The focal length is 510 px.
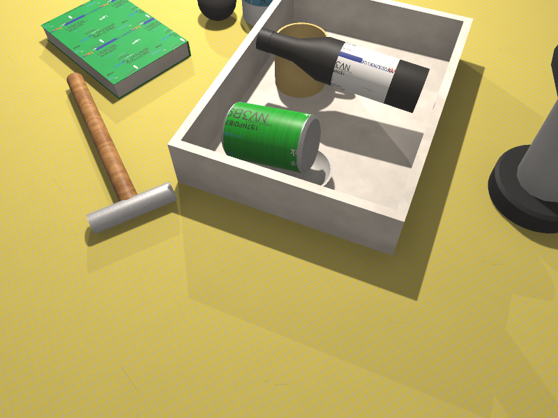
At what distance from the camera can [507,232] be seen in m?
0.637

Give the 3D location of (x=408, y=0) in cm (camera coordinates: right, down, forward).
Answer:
(23.6, -38.1, 92.5)

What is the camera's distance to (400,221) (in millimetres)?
562

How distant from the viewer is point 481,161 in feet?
2.311

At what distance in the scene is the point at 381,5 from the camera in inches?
31.43

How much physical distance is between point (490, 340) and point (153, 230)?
0.419m

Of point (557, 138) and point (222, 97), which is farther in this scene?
point (222, 97)

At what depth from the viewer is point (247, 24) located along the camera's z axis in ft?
2.918

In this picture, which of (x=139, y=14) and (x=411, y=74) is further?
(x=139, y=14)

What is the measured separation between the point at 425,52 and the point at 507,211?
0.327 m

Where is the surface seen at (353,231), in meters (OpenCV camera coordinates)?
(0.090, 0.027, 0.613)

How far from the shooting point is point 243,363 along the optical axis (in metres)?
0.546

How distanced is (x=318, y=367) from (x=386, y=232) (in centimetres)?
17.0

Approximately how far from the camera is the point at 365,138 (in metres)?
0.727

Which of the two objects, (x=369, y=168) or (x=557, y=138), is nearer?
(x=557, y=138)

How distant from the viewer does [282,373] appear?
0.540 meters

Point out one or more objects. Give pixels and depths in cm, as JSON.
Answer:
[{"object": "hammer", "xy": [114, 168], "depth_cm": 67.1}, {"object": "book", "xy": [116, 43], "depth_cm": 81.5}, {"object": "bottle", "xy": [350, 67], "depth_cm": 65.5}, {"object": "can", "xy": [271, 136], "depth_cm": 61.2}]

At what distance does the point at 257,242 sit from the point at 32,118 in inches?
16.02
